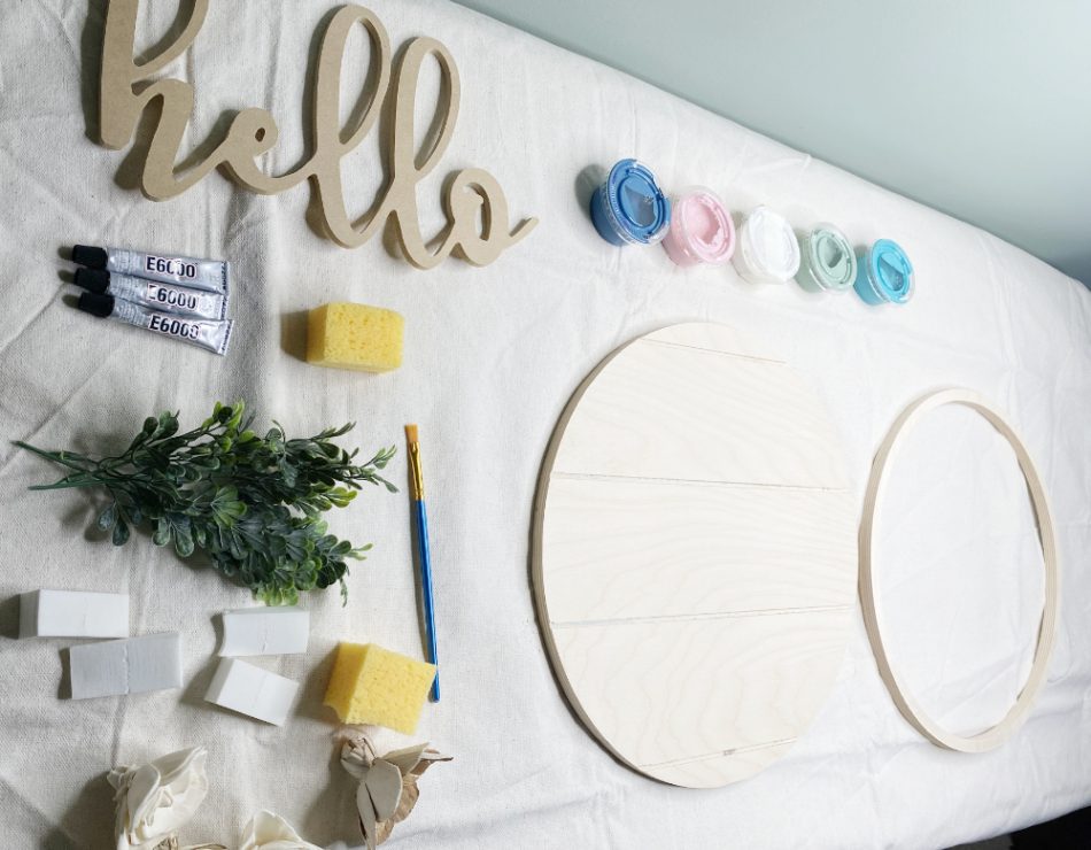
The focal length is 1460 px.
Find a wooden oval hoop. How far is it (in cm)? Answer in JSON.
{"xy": [871, 597], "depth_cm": 102.6}
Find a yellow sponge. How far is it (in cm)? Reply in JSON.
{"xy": [378, 687], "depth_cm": 77.0}
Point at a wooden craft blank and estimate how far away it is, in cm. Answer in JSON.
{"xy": [695, 555], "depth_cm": 92.4}
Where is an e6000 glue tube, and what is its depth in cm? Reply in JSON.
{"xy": [156, 267], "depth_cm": 73.9}
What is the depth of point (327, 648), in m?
0.783
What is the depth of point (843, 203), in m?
1.099
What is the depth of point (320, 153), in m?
0.796
